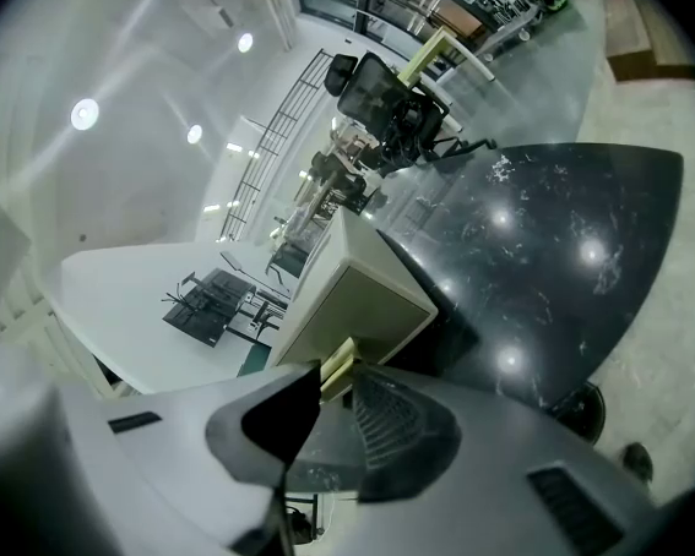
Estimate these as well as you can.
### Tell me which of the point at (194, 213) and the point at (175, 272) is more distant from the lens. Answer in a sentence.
Looking at the point at (194, 213) and the point at (175, 272), the one further back is the point at (194, 213).

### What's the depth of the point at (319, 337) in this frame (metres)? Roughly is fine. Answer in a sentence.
The camera is separated from the point at (319, 337) by 0.1 m.

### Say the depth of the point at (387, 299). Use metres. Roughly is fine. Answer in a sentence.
The distance from the camera to the point at (387, 299) is 0.1 m.

